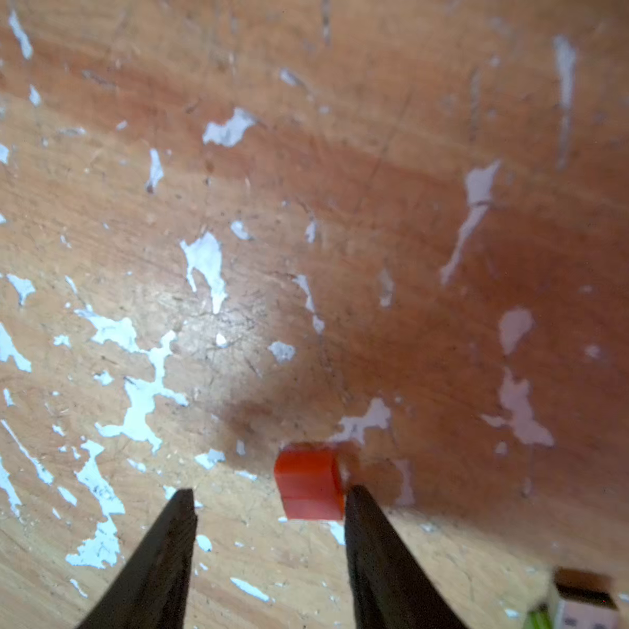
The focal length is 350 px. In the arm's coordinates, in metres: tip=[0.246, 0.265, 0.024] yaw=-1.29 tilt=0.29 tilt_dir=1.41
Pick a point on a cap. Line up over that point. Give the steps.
Cap: at (310, 482)
Going straight down, the gripper lands at: (278, 493)
Offset right in the image: about 0.009 m
Offset up in the image: about 0.007 m
Image right, in the arm's axes = (cos(yaw), sin(yaw)) = (cos(-1.29), sin(-1.29)) = (0.277, -0.961)
Image up, in the arm's axes = (-sin(yaw), cos(yaw)) = (0.961, 0.277)
Move = offset right * image right + offset up * image up = 0.009 * (0.277, -0.961) + 0.007 * (0.961, 0.277) = (0.009, -0.007) m
Goal = tip + move = (0.246, 0.265) + (0.009, -0.007) = (0.255, 0.258) m
Length of the move = sqrt(0.009^2 + (-0.007)^2) = 0.011 m
Lined up already (within 0.02 m)? 0.011 < 0.02, so yes
